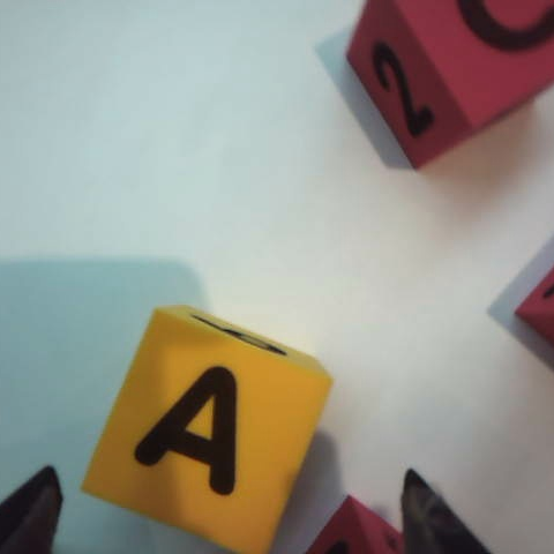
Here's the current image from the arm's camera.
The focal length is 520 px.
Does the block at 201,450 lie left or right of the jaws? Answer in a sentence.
To center on the block at 201,450, the arm must translate left.
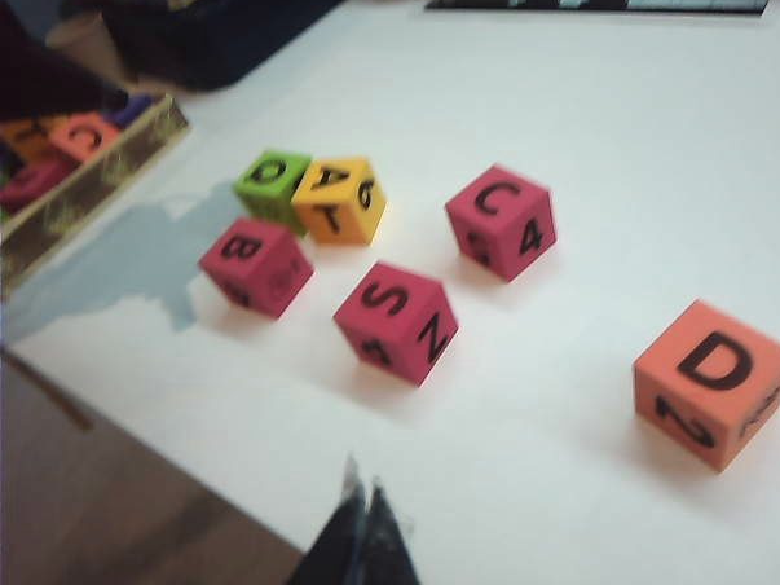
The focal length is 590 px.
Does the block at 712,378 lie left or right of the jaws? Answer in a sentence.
To center on the block at 712,378, the arm must translate right.
